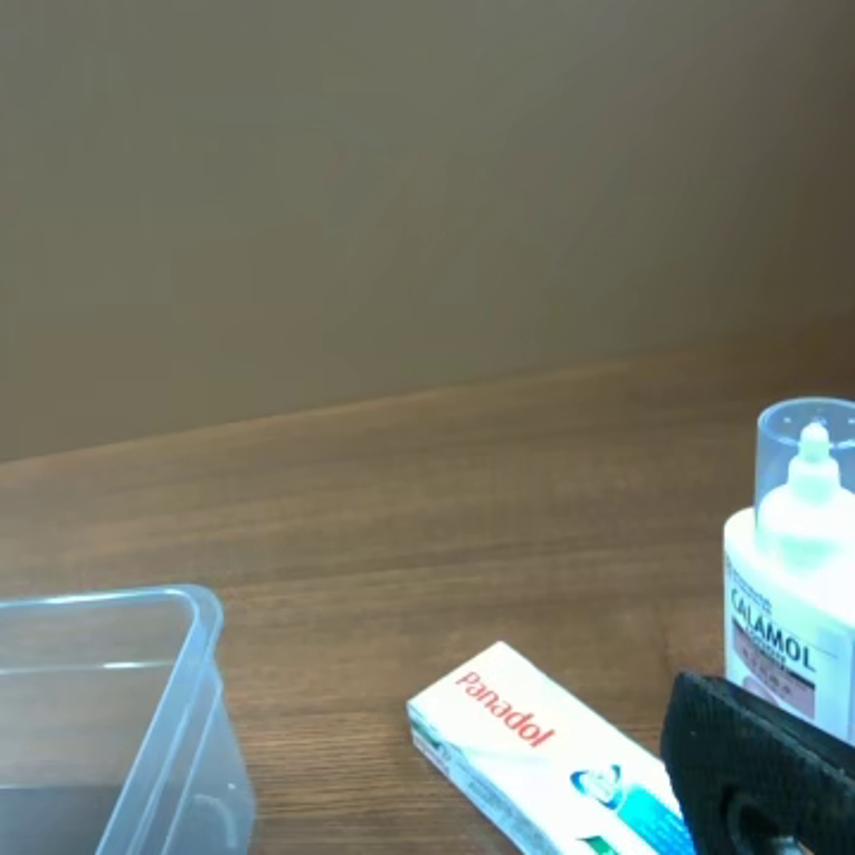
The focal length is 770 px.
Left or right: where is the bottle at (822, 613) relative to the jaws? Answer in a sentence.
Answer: For alignment with the bottle at (822, 613), the direction of travel is right.
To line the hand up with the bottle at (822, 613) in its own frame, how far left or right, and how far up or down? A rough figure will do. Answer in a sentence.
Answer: Aligning the claw with the bottle at (822, 613) in the gripper's frame takes 14 centimeters right and 6 centimeters down.
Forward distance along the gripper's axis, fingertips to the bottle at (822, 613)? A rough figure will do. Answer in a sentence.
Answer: Along the tool axis, the bottle at (822, 613) sits beyond the tool tip by 10 centimeters.
